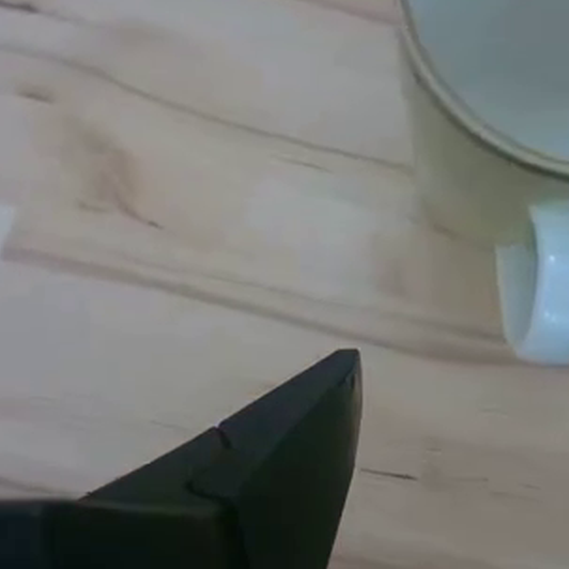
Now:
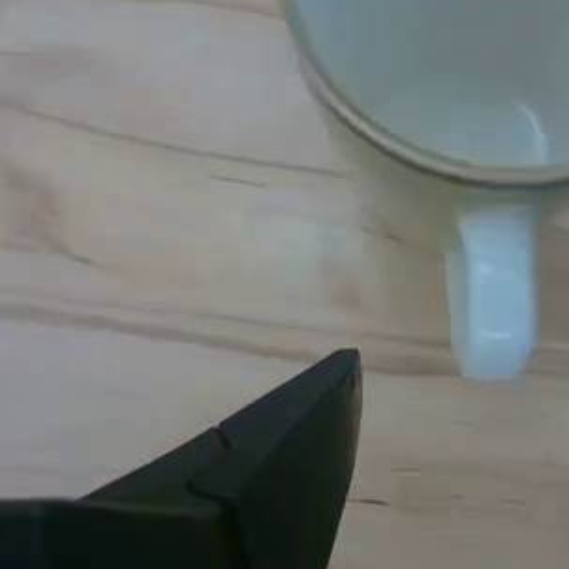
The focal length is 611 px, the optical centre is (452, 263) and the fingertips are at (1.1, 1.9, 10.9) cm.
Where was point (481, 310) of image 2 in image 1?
[545, 296]
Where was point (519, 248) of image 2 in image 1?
out of view
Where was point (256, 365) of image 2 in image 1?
[303, 338]
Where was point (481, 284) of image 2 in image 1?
[549, 273]
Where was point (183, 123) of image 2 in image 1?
[254, 104]
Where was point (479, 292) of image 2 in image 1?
[547, 280]
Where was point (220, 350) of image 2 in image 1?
[269, 321]
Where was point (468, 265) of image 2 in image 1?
[537, 254]
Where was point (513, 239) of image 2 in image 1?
out of view
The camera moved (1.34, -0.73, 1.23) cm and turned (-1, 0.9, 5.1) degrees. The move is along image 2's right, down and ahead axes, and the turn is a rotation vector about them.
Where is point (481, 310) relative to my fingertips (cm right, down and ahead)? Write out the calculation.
Match in image 1: (545, 296)
Lens distortion: small
With the camera's turn undone = (545, 296) rotated by (1, -0.9, -5.1) degrees = (537, 277)
Disparity in x = 537 - 481 = 56 px
Pixels from centre = 537 - 452 = 85 px
Depth = (focal length * move right - pixels from centre * move ahead) / disparity = (611 * 1.34 - 85 * 1.23) / 56 = (818.74 - 104.55) / 56 = 714.19 / 56 = 12.8 cm
Right of the camera = (x - centre x) * depth / focal length = (481 - 452) * 12.8 / 611 = 0.6 cm
Down from the camera = (y - centre y) * depth / focal length = (310 - 263) * 12.8 / 611 = 1.0 cm
From the fingertips = (right, down, depth) - fingertips = (0.6, 1.0, 12.8) - (1.1, 1.9, 10.9) = (-0.5, -0.9, 1.9) cm
Between the fingers? no
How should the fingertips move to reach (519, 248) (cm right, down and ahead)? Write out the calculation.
Match in image 1: out of view, so can't triangulate
Depth ~ 13.1 cm
Right of the camera = (x - centre x) * depth / focal length = (519 - 452) * 13.1 / 611 = 1.4 cm
Down from the camera = (y - centre y) * depth / focal length = (248 - 263) * 13.1 / 611 = -0.3 cm
From the fingertips = (right, down, depth) - fingertips = (1.4, -0.3, 13.1) - (1.1, 1.9, 10.9) = (0.3, -2.2, 2.2) cm
Between the fingers? no
